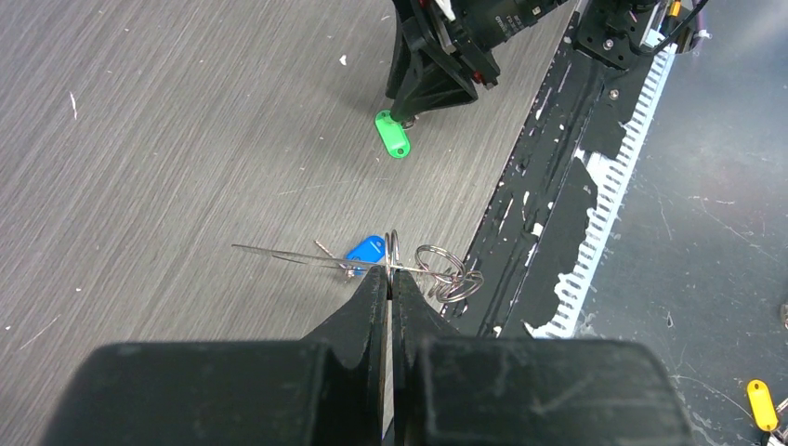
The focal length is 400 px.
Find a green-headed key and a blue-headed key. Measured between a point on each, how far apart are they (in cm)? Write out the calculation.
Green-headed key: pixel (393, 136), depth ≈ 38.4 cm
Blue-headed key: pixel (365, 252), depth ≈ 36.3 cm
Gap across the image ≈ 11.2 cm
Depth gap = 38.4 - 36.3 = 2.1 cm
Straight-line distance = √(gap across the image² + depth gap²) = √(11.2² + 2.1²) = 11.4 cm
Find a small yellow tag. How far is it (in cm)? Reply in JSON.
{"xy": [759, 405], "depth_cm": 40.6}
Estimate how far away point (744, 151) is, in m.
0.45
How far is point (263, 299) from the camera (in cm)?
35.1
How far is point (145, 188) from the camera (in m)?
0.35
